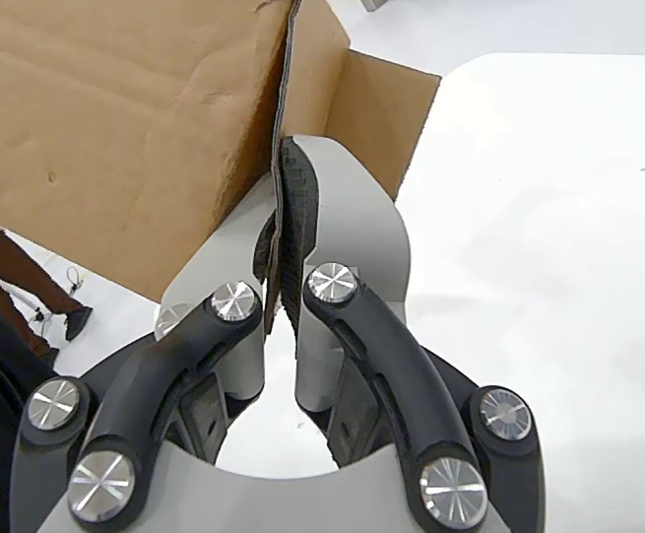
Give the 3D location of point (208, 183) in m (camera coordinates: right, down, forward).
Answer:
(-0.029, -0.017, 0.107)

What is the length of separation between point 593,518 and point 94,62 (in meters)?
0.26

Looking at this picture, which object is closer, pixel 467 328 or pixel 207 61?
pixel 207 61

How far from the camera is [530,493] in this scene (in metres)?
0.07

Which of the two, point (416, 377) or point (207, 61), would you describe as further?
point (207, 61)

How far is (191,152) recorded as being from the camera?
0.11 m

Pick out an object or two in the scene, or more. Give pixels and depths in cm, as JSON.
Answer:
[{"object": "matt brown corrugated cardboard carton", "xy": [110, 93], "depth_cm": 10.6}]

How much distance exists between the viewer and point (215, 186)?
4.22 inches

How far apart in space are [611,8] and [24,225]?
8.316 feet

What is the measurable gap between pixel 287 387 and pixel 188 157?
0.32 meters

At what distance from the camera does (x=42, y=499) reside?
0.07m

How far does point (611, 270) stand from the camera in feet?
1.00

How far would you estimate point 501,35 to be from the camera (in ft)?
7.92

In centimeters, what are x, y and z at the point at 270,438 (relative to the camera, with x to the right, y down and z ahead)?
(-4.6, 12.8, 37.7)

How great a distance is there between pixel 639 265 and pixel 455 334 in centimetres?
12.2

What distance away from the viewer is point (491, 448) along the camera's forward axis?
0.245ft

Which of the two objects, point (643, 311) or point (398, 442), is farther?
point (643, 311)

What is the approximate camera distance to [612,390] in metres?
0.26
